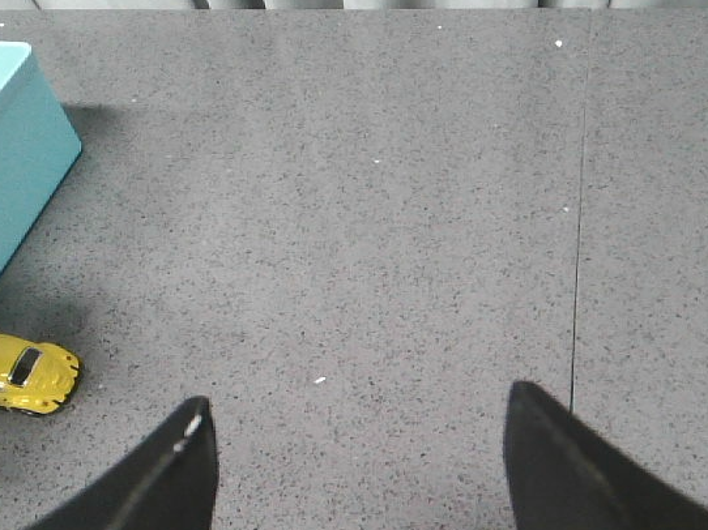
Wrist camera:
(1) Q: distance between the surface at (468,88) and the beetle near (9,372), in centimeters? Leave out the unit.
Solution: 40.4
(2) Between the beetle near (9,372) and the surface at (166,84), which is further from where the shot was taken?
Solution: surface at (166,84)
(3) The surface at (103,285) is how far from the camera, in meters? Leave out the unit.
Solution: 0.482
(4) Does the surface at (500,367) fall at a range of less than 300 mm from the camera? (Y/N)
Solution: N.
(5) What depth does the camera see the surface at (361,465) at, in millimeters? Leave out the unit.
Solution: 374
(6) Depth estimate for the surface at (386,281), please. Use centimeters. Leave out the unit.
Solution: 44.5
